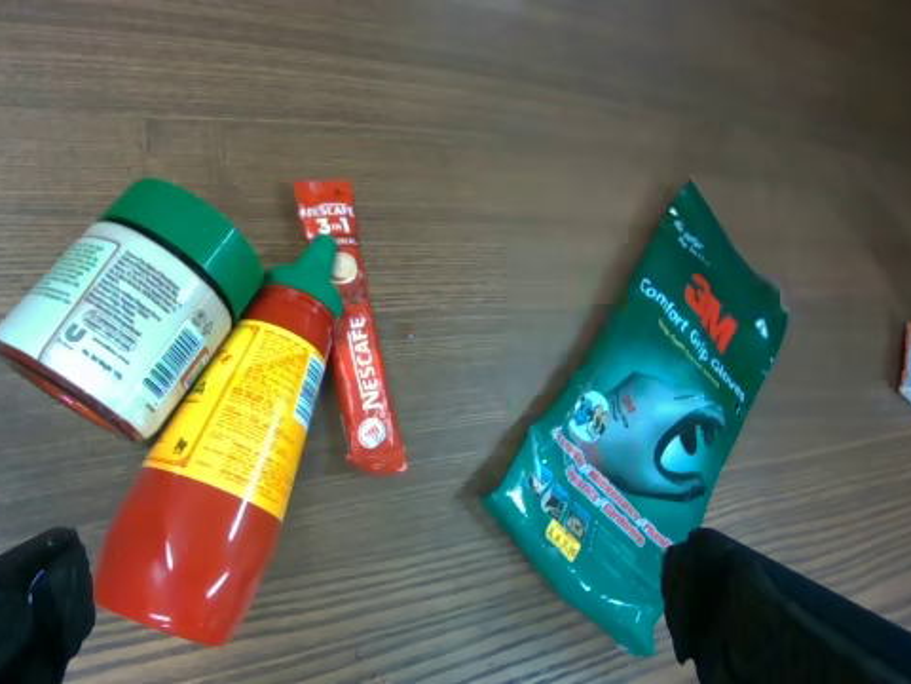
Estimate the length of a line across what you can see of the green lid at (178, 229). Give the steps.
Actual size ≈ 6.2 cm
Edges: (126, 190), (259, 288)
Size in pixels = √((259 − 126)² + (288 − 190)²) = 165 px
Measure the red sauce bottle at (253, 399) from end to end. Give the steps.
Actual size ≈ 17.8 cm
Edges: (153, 626), (325, 238)
Size in pixels = √((325 − 153)² + (626 − 238)²) = 424 px
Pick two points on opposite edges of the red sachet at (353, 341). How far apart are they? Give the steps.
Actual size ≈ 15.1 cm
Edges: (321, 181), (380, 474)
Size in pixels = √((380 − 321)² + (474 − 181)²) = 299 px
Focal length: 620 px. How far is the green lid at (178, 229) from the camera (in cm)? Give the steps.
Depth = focal length × actual size ÷ size in pixels = 620 × 6.2 ÷ 165 = 23.3 cm
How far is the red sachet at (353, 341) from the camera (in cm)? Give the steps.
Depth = focal length × actual size ÷ size in pixels = 620 × 15.1 ÷ 299 = 31.3 cm
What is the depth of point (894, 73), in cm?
64.5
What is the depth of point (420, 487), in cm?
31.7
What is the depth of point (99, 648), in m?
0.24
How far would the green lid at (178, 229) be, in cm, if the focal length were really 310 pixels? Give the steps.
Depth = focal length × actual size ÷ size in pixels = 310 × 6.2 ÷ 165 = 11.6 cm
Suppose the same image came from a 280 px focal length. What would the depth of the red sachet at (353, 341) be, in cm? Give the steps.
Depth = focal length × actual size ÷ size in pixels = 280 × 15.1 ÷ 299 = 14.1 cm
